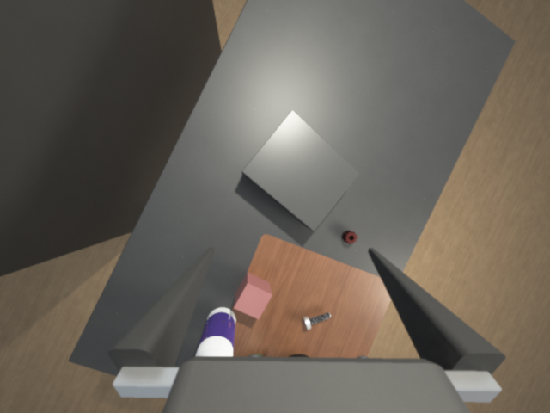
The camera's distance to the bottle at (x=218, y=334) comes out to 12.5 inches.
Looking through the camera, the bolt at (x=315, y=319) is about 16.0 inches away.
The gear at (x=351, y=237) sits 16.3 inches from the camera.
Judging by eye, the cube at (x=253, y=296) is 13.7 inches from the camera.
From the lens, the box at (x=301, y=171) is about 13.4 inches away.
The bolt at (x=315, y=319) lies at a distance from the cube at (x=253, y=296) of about 5.9 inches.
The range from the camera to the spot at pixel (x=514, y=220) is 63.2 inches.
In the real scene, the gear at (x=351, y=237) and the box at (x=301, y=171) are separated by 7.1 inches, point to point.
